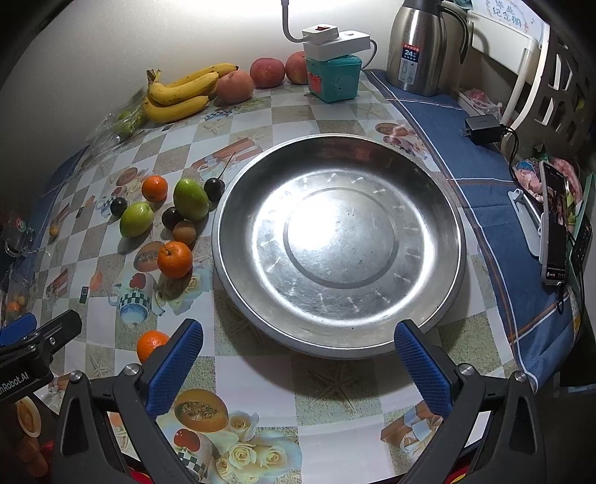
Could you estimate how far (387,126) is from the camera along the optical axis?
0.961 feet

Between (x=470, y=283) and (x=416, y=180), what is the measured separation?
4.93 inches

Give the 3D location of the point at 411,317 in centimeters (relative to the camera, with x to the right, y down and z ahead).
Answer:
(9.3, 5.0, 16.5)

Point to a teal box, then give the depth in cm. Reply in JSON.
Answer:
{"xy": [334, 77], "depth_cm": 28.7}

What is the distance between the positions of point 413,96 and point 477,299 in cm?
42.3

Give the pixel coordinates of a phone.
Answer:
(555, 227)

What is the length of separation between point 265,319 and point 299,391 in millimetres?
67

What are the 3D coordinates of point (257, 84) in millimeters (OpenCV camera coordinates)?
(-82, -356, 371)

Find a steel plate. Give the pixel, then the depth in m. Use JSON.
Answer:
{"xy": [440, 208], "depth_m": 0.198}

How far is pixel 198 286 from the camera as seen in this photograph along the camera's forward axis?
0.682ft

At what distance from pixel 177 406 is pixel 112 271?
0.613 feet

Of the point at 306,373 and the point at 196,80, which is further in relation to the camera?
the point at 196,80

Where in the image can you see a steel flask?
[418,44]

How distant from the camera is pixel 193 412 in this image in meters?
0.15

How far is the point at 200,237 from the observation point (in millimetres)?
232

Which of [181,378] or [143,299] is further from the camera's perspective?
[143,299]

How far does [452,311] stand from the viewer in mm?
175

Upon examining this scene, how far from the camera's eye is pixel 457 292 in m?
0.15

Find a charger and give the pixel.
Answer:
[483,128]

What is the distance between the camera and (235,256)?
0.20 meters

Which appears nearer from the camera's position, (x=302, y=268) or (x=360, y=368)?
(x=360, y=368)

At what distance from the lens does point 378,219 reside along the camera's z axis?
8.82 inches
